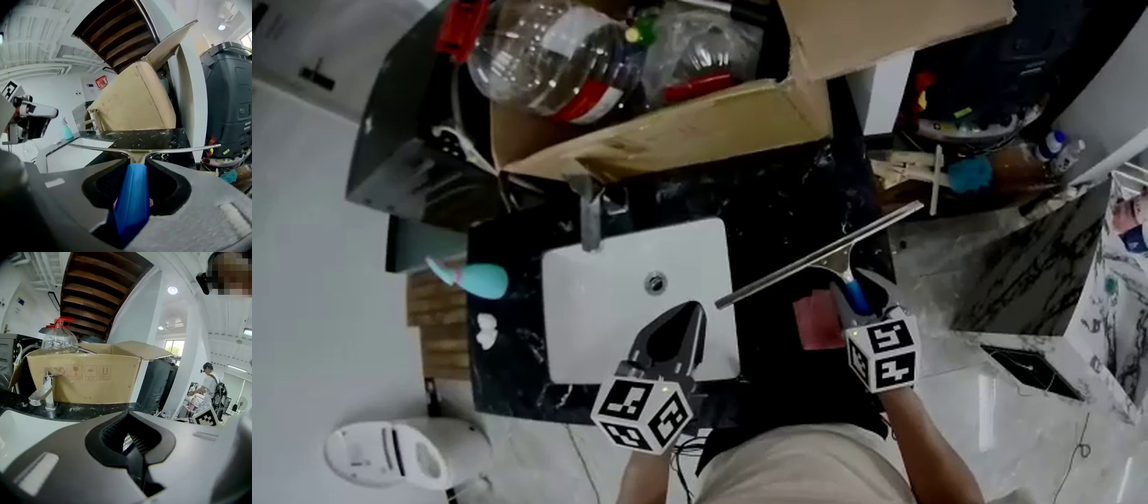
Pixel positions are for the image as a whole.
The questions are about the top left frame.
What's the distance to the spot at (84, 72) from the camera position?
(a) 158.2 centimeters
(b) 228.1 centimeters
(b)
What's the distance to the spot at (100, 88) from the camera position?
(a) 39.3 centimeters
(b) 64.3 centimeters
(c) 24.0 centimeters
(d) 105.2 centimeters
(b)
What's the distance to the spot at (79, 120) from the camera position?
(a) 98.7 centimeters
(b) 11.1 centimeters
(c) 23.0 centimeters
(d) 47.6 centimeters
(a)
What's the distance to the spot at (167, 66) from the camera position?
(a) 277.0 centimeters
(b) 1082.0 centimeters
(c) 140.2 centimeters
(d) 547.5 centimeters
(c)
